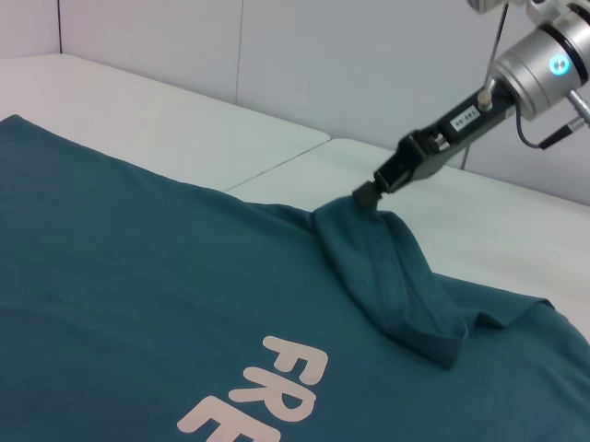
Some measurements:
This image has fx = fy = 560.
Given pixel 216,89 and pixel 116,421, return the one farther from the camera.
pixel 216,89
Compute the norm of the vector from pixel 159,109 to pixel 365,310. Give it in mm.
548
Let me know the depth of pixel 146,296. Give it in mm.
419
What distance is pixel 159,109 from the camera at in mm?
857
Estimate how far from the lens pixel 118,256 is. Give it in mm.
465
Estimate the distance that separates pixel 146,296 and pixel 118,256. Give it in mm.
64
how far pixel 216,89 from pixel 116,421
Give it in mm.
723
